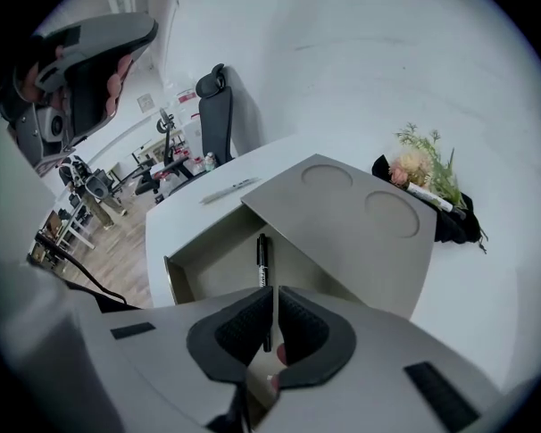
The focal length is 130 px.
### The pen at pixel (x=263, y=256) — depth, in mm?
172 mm

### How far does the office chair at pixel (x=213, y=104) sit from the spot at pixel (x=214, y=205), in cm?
82.8 cm

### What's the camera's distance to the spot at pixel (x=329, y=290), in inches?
5.6 in

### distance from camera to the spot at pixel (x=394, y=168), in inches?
7.8 in

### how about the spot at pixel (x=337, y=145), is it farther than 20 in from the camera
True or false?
False

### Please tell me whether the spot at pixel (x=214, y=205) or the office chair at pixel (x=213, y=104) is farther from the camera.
The office chair at pixel (x=213, y=104)

